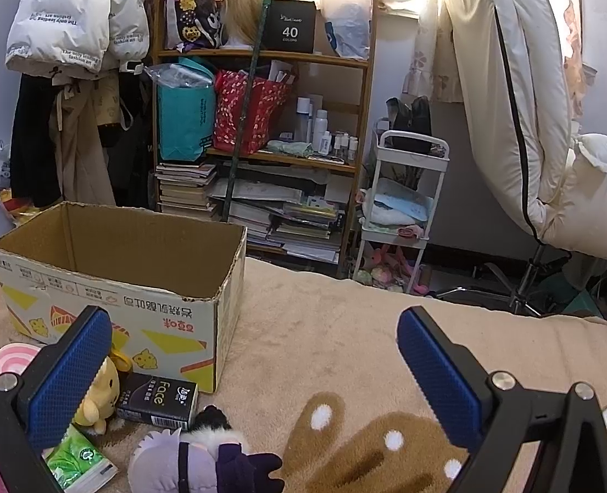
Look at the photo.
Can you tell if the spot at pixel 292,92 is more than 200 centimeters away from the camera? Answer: No
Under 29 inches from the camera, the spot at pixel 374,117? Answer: No
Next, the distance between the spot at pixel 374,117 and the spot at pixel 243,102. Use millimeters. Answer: 494 millimeters
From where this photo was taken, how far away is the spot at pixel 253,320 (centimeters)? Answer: 39.3 centimeters
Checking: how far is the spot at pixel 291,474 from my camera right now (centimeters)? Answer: 23.4 centimeters
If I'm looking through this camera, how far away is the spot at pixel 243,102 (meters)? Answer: 0.889 meters
